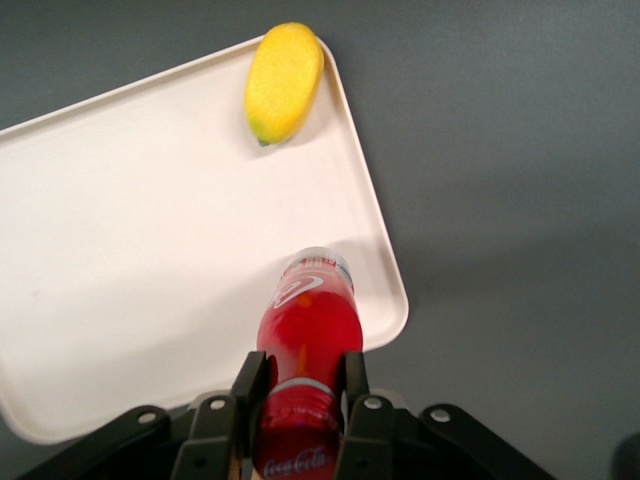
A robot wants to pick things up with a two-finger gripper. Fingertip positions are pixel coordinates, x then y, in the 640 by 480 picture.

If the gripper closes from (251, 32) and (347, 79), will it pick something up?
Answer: Yes

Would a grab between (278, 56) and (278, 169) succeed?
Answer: No

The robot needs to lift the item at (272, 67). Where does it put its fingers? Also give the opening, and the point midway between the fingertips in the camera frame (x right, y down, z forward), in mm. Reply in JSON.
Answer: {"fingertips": [[241, 75], [327, 111]], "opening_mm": 70, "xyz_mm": [-30, -111, 290]}

